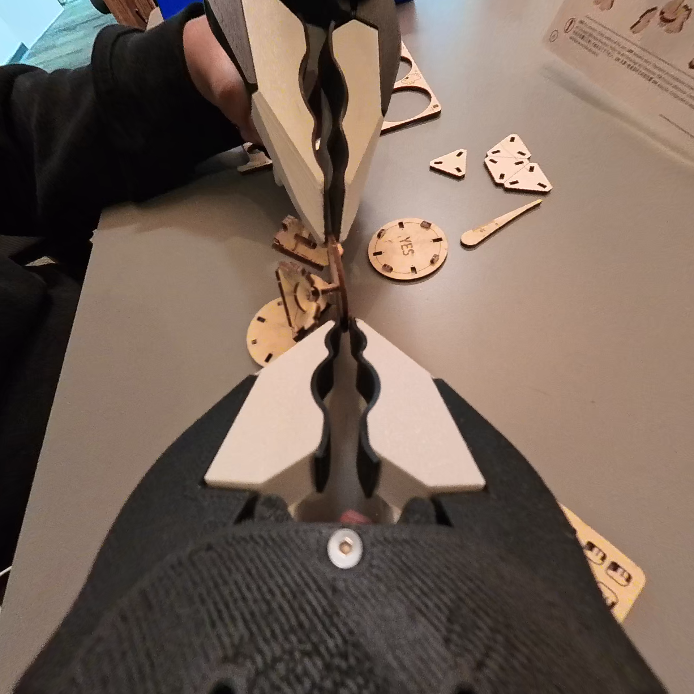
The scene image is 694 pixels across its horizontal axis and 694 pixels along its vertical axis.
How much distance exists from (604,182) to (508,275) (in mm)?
98

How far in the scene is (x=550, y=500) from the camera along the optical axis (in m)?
0.061

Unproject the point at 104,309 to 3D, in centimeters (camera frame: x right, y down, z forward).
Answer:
(-19.1, -2.9, 22.9)

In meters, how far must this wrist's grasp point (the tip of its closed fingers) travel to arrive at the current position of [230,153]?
0.249

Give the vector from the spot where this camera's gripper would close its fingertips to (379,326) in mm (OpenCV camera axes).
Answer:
(20, 2, 28)

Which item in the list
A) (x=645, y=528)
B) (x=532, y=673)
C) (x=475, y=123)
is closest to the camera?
(x=532, y=673)

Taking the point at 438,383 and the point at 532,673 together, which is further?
the point at 438,383

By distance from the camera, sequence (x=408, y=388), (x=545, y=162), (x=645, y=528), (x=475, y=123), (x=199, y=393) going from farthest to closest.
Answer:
(x=475, y=123) → (x=545, y=162) → (x=199, y=393) → (x=645, y=528) → (x=408, y=388)

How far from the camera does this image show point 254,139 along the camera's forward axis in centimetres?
19.9

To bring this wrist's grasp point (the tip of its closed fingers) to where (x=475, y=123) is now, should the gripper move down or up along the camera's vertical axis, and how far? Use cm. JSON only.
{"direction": "up", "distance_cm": 17.0}

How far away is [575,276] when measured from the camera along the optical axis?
171 mm

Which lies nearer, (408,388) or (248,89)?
(408,388)

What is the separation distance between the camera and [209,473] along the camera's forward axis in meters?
0.066

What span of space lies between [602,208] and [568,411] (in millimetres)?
138

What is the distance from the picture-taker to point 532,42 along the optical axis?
269 millimetres

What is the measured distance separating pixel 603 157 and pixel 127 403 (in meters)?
0.362

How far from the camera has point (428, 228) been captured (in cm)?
20.1

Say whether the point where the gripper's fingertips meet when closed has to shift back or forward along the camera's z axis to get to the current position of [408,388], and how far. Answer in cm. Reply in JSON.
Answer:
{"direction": "back", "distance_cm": 6.3}

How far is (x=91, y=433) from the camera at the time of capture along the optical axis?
0.185 meters

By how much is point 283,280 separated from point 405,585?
133mm

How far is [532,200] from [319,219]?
0.516 feet

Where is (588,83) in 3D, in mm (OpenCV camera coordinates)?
(194, -212, 234)

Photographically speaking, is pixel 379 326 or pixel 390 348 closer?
pixel 390 348

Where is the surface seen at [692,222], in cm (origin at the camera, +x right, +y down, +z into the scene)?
(20.3, -7.3, 17.1)

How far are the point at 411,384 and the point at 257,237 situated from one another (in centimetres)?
19.4

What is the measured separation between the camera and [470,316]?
17.2cm

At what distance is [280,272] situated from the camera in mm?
150
